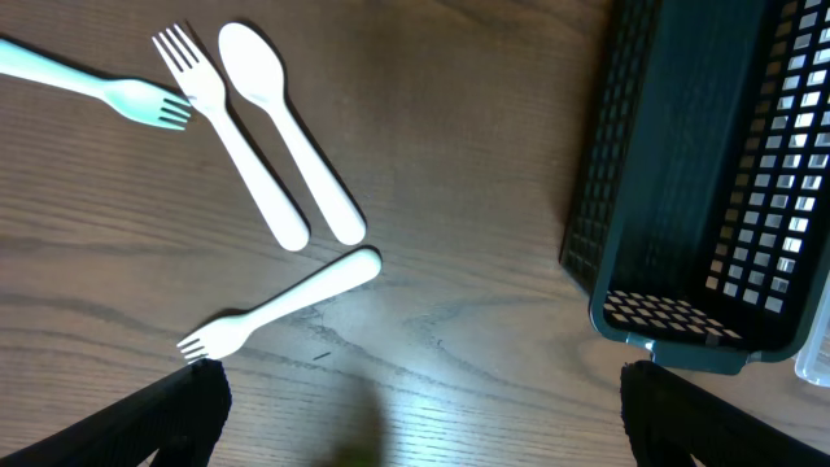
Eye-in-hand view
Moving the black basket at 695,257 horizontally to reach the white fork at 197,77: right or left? left
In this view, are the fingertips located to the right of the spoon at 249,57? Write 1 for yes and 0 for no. 1
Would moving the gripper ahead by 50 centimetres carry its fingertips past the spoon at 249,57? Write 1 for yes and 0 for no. 1
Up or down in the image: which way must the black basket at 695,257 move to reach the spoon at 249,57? up
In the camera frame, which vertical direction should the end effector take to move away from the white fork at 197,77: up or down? down
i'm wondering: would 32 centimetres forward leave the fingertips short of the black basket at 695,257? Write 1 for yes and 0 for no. 0
